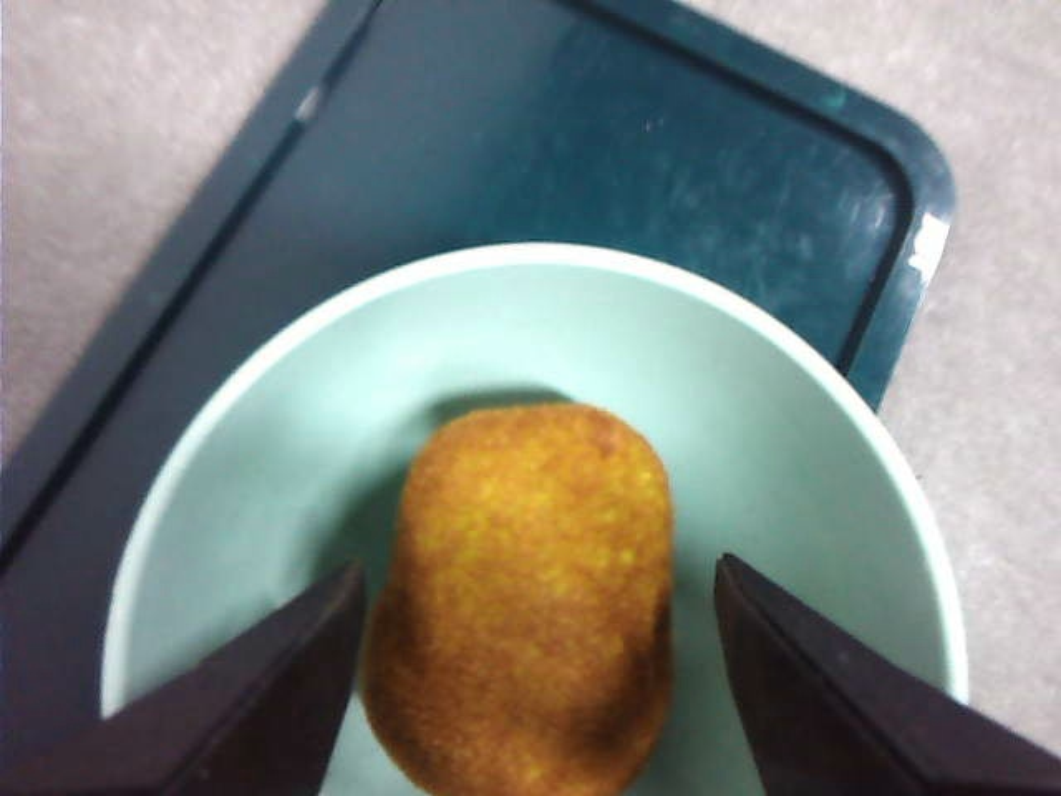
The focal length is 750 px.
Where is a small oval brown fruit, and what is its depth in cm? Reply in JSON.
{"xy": [521, 597], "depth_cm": 11.5}
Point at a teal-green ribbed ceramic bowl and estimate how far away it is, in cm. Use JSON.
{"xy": [794, 433], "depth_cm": 12.7}
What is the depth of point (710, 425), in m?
0.140
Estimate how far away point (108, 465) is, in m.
0.165
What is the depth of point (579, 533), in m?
0.119
